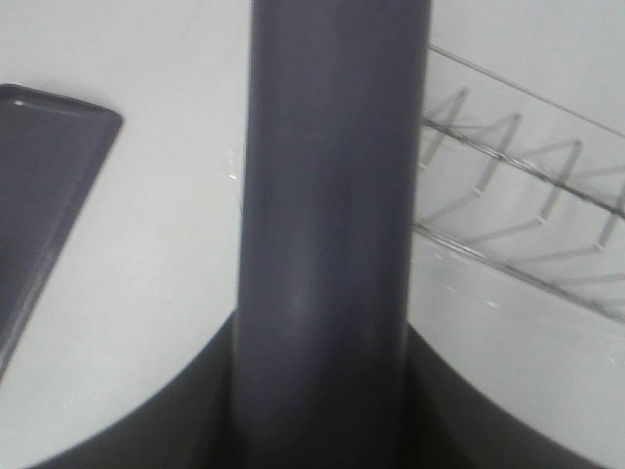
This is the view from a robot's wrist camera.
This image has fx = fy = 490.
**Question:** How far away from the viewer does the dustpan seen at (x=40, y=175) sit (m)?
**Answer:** 0.349 metres

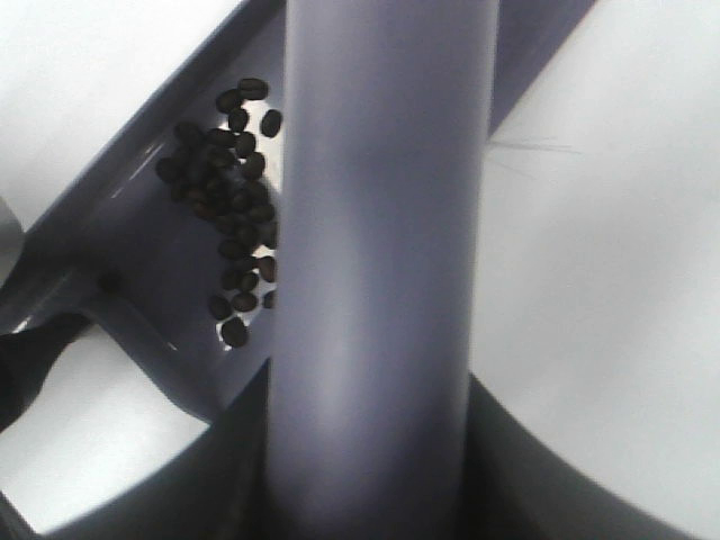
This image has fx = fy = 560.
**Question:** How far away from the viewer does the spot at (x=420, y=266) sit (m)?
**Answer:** 0.080 metres

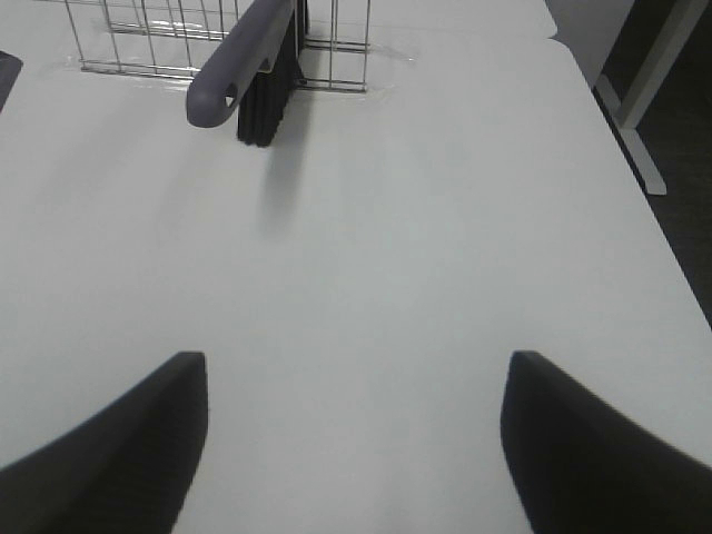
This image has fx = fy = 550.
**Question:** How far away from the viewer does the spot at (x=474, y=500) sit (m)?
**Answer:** 0.329 metres

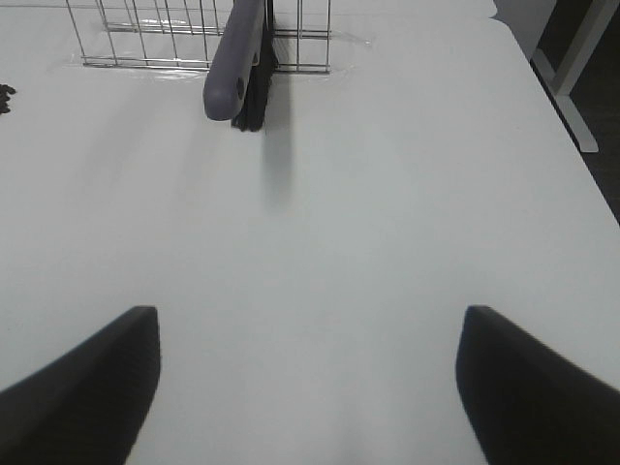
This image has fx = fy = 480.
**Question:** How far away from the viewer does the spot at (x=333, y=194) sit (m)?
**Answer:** 0.465 metres

